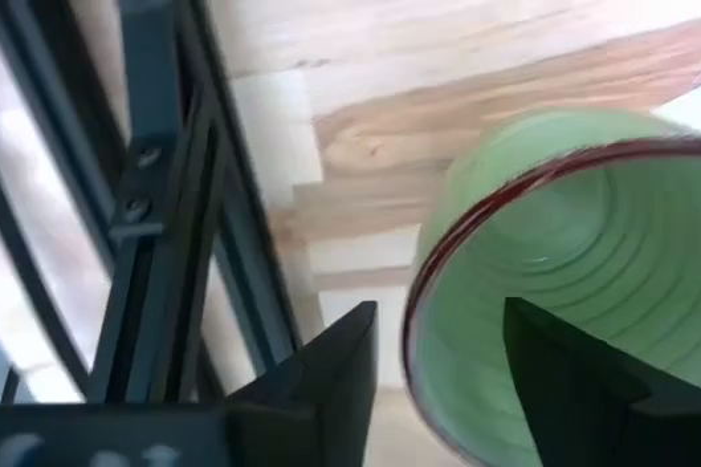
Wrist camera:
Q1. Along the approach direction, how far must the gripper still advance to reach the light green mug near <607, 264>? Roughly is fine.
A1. 32 mm

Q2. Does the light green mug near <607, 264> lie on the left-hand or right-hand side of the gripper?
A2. right

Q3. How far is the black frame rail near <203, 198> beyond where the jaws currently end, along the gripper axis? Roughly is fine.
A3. 53 mm

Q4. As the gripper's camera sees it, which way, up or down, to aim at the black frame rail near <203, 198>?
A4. up

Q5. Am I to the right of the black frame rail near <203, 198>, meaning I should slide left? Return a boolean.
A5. true

